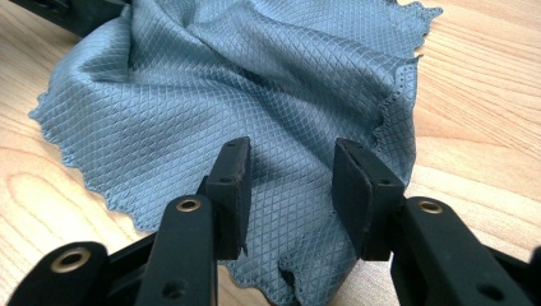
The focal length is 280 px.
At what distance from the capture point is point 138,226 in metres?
0.091

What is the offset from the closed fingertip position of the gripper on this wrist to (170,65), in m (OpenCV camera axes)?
(-0.055, -0.047, 0.016)

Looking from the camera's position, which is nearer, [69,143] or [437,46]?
[69,143]

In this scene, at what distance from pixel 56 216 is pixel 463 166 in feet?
0.541

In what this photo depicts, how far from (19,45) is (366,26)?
19.6cm

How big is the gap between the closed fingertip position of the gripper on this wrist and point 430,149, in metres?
0.063

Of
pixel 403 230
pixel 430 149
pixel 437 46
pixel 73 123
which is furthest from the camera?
pixel 437 46

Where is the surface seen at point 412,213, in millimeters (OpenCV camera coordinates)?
(32, 14, 62)

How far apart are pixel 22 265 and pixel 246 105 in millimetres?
97

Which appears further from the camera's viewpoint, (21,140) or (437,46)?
(437,46)

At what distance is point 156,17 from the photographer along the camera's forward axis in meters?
0.121

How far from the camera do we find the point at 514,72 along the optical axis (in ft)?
0.480

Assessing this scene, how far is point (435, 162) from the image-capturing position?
0.118 m

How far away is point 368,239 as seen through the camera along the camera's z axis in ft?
0.227

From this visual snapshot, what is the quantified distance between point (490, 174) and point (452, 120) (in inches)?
1.13

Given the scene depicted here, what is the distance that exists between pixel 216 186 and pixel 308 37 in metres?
0.066

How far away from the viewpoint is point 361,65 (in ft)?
0.300

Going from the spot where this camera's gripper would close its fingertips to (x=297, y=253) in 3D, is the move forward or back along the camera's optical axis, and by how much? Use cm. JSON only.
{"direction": "back", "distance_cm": 2.6}

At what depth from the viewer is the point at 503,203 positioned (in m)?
0.109

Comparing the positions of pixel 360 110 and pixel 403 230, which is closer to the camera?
pixel 403 230

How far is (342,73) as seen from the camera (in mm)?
94

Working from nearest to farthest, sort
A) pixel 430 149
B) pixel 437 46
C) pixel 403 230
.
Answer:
pixel 403 230 → pixel 430 149 → pixel 437 46

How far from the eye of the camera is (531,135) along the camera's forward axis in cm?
12.6

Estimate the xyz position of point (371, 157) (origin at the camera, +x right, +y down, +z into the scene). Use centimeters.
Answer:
(2.9, 0.1, 7.9)

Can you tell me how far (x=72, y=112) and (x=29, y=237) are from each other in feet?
0.164

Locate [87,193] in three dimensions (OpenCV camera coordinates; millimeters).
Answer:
(-72, 16, 109)

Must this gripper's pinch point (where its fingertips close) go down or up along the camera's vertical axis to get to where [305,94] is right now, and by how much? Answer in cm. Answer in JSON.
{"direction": "up", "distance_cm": 2.9}
